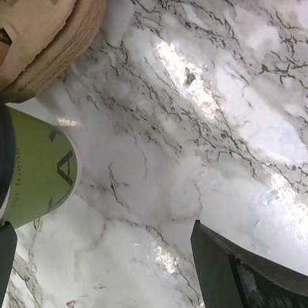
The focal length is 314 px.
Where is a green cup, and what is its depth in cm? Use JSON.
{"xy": [37, 171], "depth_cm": 15.7}
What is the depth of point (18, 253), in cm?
25.4
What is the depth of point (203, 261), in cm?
13.3
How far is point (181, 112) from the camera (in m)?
0.202
